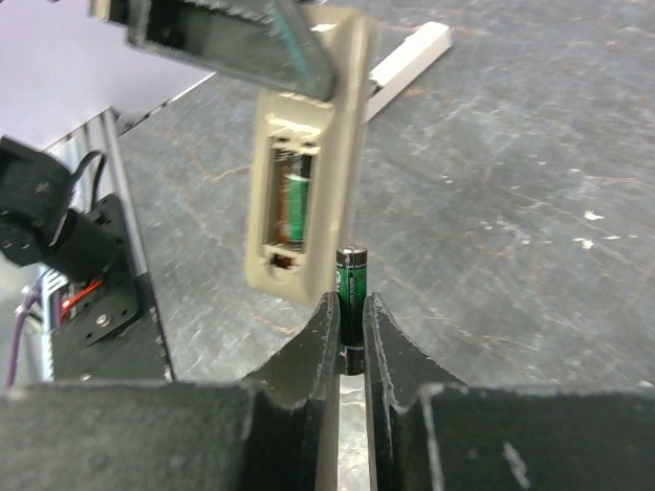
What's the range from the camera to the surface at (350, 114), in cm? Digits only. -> 18.5
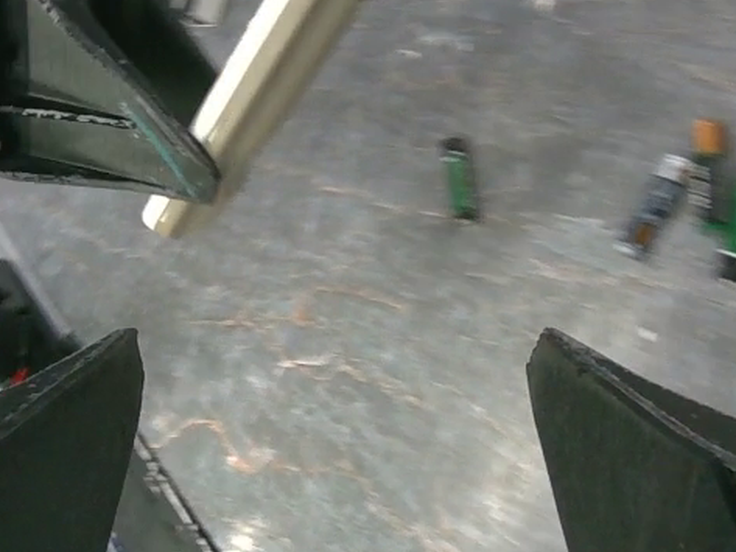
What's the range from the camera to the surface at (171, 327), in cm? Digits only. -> 43.5
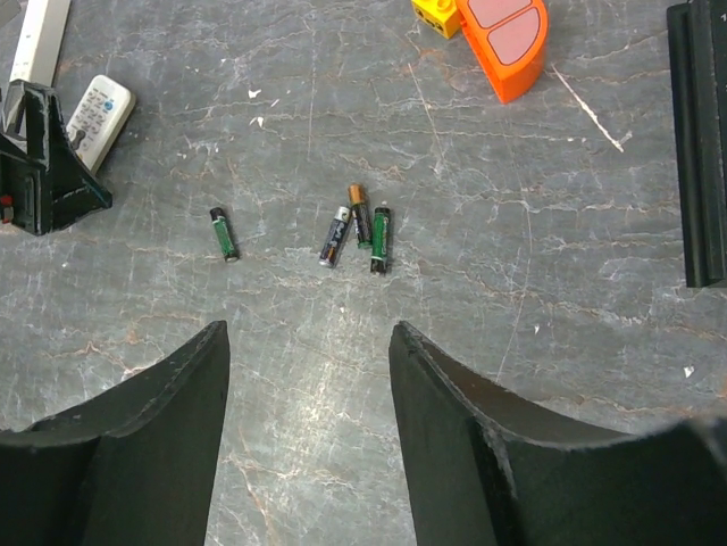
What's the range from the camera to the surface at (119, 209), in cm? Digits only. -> 40.1
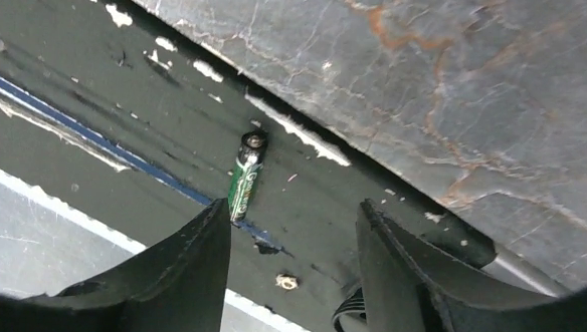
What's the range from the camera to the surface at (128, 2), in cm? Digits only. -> 14.0
